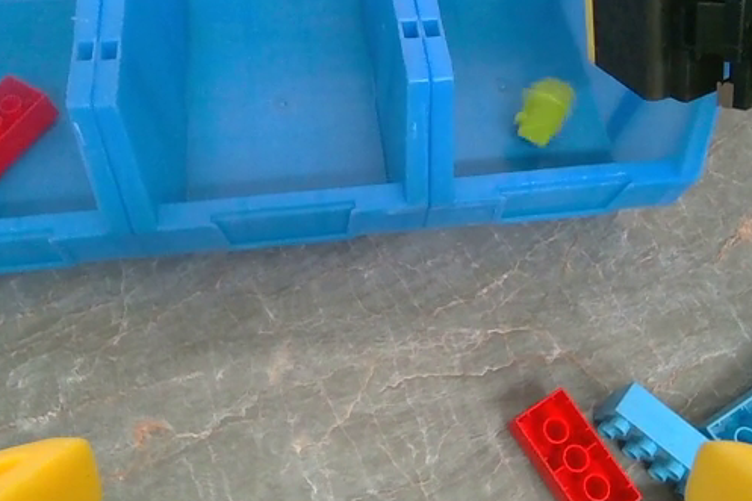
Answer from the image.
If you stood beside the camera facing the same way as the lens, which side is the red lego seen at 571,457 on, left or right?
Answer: Right
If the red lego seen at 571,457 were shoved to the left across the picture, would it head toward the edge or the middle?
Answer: The middle
